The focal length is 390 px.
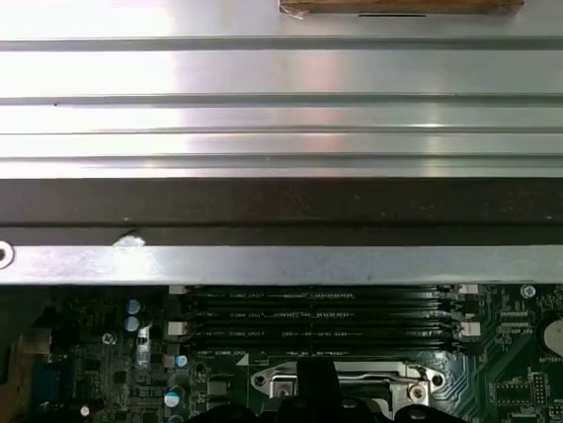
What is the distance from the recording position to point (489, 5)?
0.251 metres

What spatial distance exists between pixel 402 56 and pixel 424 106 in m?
0.036

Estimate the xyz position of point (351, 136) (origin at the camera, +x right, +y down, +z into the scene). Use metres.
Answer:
(0.044, -0.047, 0.248)

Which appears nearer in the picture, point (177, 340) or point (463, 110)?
point (177, 340)

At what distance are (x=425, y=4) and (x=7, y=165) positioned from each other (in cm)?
28.9

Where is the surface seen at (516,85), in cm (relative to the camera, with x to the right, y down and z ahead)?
(15.2, -8.2, 24.9)

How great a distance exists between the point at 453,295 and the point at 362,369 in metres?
0.061

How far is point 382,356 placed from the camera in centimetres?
20.3

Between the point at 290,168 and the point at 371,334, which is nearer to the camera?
the point at 371,334

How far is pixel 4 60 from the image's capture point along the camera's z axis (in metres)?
0.264

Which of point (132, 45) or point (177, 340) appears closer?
point (177, 340)

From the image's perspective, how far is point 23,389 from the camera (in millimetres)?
191

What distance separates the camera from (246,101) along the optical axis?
25.4 cm

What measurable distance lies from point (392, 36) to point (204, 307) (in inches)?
8.16

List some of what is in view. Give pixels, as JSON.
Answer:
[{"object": "case wall", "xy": [293, 264]}]

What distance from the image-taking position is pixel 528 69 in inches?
9.86

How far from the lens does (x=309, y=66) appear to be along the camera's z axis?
25.6cm

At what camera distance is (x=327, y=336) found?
0.676ft
